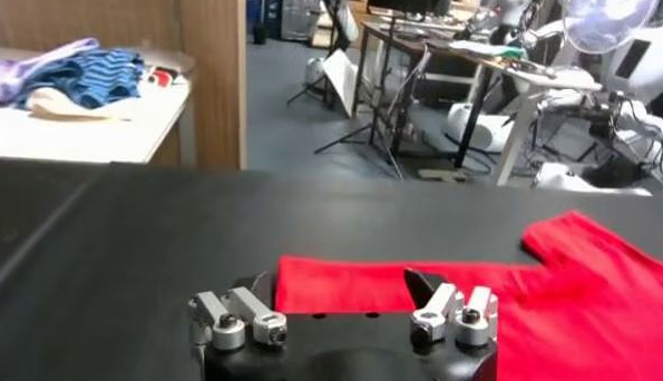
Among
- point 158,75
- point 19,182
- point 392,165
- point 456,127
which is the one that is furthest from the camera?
point 456,127

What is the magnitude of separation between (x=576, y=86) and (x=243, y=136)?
1.303 metres

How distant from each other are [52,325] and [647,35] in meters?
2.209

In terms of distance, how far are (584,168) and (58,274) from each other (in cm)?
241.6

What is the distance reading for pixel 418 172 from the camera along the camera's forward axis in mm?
2364

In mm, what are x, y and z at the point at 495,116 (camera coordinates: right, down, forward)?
(1198, -542, 2698)

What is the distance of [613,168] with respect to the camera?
78.25 inches

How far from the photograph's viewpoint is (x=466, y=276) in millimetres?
391

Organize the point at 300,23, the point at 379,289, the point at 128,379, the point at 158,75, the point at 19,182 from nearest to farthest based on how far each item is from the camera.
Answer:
the point at 128,379, the point at 379,289, the point at 19,182, the point at 158,75, the point at 300,23

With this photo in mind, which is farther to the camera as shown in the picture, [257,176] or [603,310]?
[257,176]

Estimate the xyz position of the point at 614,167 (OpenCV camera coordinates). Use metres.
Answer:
(1.525, -0.123, 1.987)

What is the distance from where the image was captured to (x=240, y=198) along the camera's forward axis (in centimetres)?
46.3

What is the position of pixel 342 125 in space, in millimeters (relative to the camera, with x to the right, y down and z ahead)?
(88, -523, 2954)

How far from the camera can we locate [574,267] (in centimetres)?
42.0

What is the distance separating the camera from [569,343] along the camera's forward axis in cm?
32.9

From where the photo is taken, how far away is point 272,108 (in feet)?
10.140

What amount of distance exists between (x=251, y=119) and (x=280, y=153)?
0.604 metres

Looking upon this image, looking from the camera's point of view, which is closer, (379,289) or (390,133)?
(379,289)

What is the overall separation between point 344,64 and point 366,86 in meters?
0.274

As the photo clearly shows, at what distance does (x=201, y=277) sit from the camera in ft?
1.127

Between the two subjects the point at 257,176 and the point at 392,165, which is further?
the point at 392,165

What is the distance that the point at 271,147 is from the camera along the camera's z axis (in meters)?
2.452

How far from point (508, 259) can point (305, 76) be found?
3.723 metres
